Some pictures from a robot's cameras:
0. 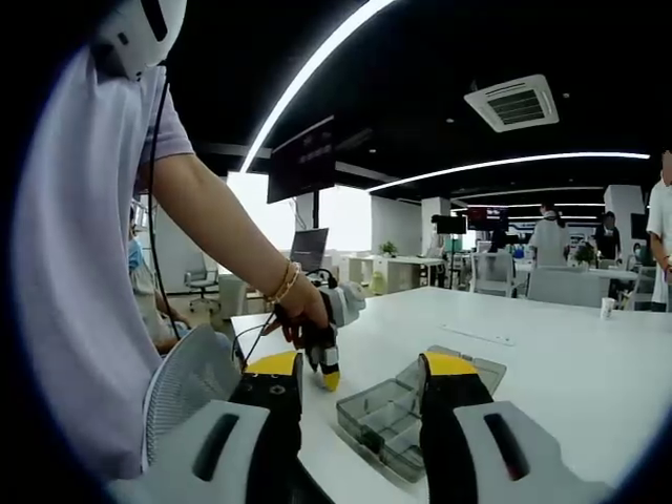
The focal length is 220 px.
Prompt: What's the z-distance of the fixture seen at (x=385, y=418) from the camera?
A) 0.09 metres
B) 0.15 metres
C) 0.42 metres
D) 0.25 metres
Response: D) 0.25 metres

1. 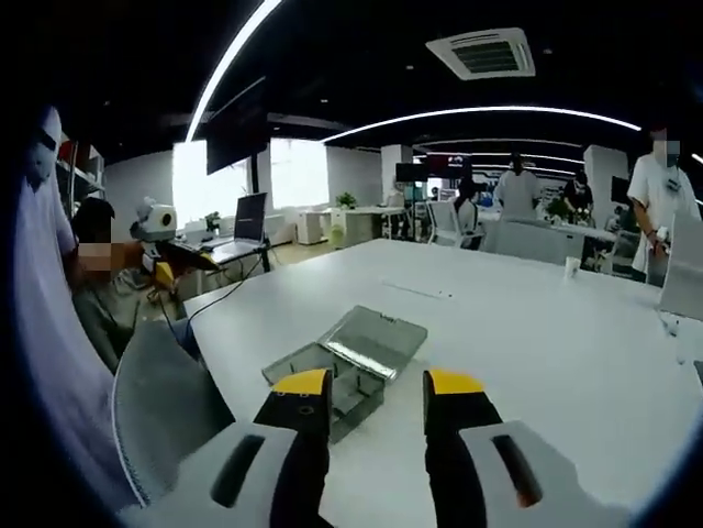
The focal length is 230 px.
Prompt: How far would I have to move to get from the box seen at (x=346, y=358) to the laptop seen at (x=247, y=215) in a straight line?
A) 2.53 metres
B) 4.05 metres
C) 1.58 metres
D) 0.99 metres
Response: D) 0.99 metres

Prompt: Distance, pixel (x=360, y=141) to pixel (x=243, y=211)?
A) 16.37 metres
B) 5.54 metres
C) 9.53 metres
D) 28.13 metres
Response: B) 5.54 metres

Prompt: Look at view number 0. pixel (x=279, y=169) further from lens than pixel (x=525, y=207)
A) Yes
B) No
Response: B) No

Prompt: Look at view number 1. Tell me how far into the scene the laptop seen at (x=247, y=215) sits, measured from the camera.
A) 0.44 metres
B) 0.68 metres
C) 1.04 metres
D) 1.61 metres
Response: C) 1.04 metres

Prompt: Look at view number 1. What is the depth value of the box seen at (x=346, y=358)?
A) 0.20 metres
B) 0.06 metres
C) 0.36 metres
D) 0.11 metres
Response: C) 0.36 metres

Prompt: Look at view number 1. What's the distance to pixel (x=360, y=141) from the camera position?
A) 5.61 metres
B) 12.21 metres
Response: A) 5.61 metres

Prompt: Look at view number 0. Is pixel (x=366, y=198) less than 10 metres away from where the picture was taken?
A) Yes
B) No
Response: A) Yes

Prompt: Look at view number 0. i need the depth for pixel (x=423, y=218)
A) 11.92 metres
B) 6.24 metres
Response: B) 6.24 metres

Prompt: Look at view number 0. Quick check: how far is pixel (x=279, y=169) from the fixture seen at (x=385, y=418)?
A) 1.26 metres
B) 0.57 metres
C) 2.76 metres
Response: A) 1.26 metres

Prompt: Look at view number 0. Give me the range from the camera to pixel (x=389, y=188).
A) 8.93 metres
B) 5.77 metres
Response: B) 5.77 metres

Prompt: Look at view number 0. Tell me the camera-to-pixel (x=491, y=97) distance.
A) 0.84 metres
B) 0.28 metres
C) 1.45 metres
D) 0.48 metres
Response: C) 1.45 metres

